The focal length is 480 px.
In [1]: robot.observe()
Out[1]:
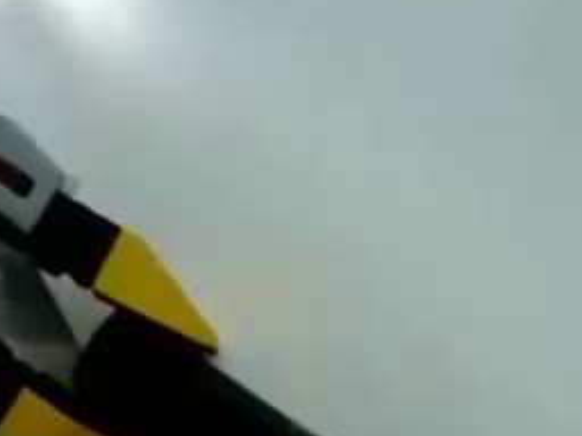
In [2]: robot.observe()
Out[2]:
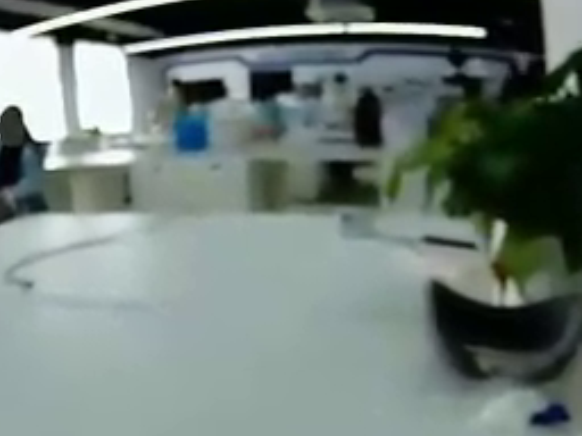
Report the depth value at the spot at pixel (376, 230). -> 99.2 cm
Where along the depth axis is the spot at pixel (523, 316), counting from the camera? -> 45.3 cm
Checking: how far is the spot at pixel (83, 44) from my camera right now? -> 420.1 cm
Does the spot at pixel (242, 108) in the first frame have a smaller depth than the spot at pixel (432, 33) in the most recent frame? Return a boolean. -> true
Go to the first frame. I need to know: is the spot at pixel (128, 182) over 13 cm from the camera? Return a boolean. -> true
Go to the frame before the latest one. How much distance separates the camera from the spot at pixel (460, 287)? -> 14.9 cm
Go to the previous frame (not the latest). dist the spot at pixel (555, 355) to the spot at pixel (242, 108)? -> 16.9 cm
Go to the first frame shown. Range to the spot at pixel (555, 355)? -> 12.9 cm
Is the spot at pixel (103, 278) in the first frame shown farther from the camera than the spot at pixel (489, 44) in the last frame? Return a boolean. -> false
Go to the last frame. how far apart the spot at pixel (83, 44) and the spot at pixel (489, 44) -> 397.6 cm
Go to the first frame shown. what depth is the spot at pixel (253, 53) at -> 24.4 cm
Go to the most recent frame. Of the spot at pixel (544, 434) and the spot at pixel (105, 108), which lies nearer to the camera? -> the spot at pixel (544, 434)
